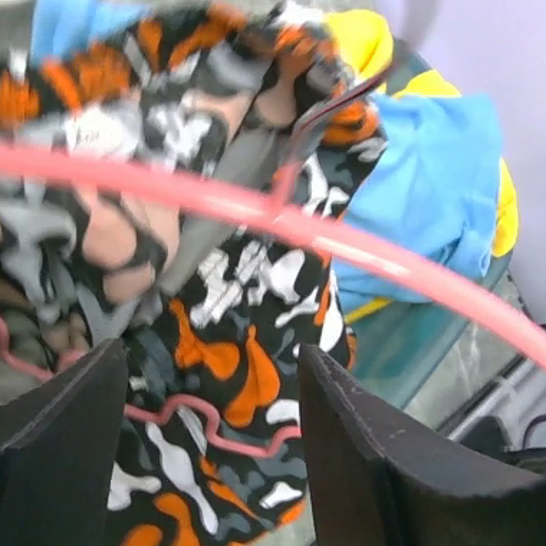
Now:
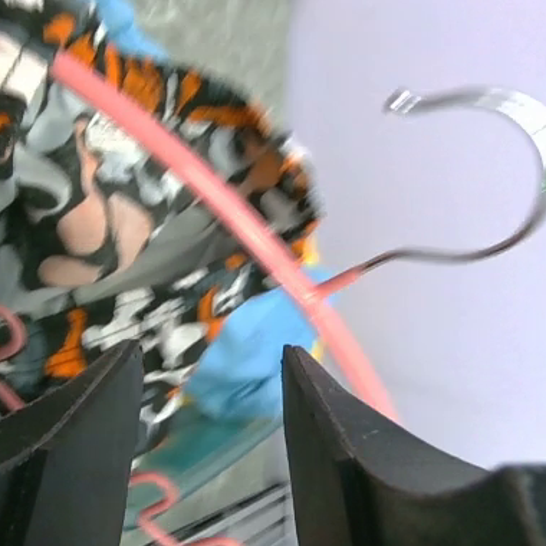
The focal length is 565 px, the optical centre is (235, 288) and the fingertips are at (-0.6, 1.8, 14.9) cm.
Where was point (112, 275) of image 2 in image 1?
[169, 261]
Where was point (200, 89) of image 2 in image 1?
[162, 30]
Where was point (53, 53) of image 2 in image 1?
out of view
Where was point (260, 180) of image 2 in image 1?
[295, 67]
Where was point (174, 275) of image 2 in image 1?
[234, 225]
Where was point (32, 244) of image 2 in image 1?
[90, 277]
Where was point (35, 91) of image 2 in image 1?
out of view
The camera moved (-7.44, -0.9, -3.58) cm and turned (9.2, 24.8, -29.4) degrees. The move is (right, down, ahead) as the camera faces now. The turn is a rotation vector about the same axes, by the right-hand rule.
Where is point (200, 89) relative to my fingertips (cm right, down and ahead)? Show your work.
Same point in image 1: (162, 30)
Lens distortion: small
With the camera's turn undone = (162, 30) rotated by (-9.2, -24.8, 29.4) degrees = (37, 44)
Shift in x = 37 - 200 = -163 px
Pixels from centre = 37 - 235 = -198 px
Depth = (focal length * move right - pixels from centre * move ahead) / shift = (565 * (-7.44) - (-198) * (-3.58)) / (-163) = (-4203.6 - 708.84) / (-163) = -4912.44 / (-163) = 30.1 cm
Right of the camera = (x - centre x) * depth / focal length = (200 - 235) * 30.1 / 565 = -1.9 cm
Down from the camera = (y - centre y) * depth / focal length = (89 - 288) * 30.1 / 565 = -10.6 cm
Offset = (right, down, depth) - fingertips = (-1.9, -10.6, 30.1) - (-0.6, 1.8, 14.9) = (-1.3, -12.4, 15.2) cm
Between the fingers? no
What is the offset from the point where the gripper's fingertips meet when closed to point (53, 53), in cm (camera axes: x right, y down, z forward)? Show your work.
Same point in image 1: out of view, so can't triangulate
Depth ≈ 15.7 cm
Right of the camera = (x - centre x) * depth / focal length = (53 - 235) * 15.7 / 565 = -5.1 cm
Down from the camera = (y - centre y) * depth / focal length = (53 - 288) * 15.7 / 565 = -6.5 cm
Offset = (right, down, depth) - fingertips = (-5.1, -6.5, 15.7) - (-0.6, 1.8, 14.9) = (-4.5, -8.3, 0.8) cm
Between the fingers? no
